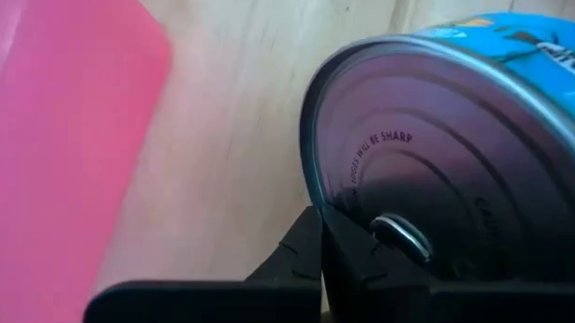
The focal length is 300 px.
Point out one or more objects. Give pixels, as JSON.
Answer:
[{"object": "pull-tab ring", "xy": [398, 233]}]

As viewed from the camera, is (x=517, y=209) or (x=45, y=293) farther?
(x=45, y=293)

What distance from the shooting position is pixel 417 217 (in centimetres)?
8.5

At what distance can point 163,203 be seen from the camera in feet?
0.44

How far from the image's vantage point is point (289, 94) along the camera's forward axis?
12.3 centimetres

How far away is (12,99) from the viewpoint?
0.07 m

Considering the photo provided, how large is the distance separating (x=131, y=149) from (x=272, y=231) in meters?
0.07

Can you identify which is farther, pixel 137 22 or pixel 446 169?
pixel 137 22

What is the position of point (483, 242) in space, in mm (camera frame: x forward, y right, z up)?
(72, 48, -20)

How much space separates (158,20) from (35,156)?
77mm

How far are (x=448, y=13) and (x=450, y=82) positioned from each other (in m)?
0.07

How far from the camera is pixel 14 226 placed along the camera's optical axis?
88mm

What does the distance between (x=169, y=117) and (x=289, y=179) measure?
0.06m

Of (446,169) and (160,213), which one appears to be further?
(160,213)

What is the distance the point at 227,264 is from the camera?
0.429 ft

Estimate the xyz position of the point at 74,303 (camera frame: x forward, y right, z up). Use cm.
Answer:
(13.4, -9.5, -6.4)

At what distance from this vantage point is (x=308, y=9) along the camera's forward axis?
12.0 cm

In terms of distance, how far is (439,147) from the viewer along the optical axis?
0.07 metres
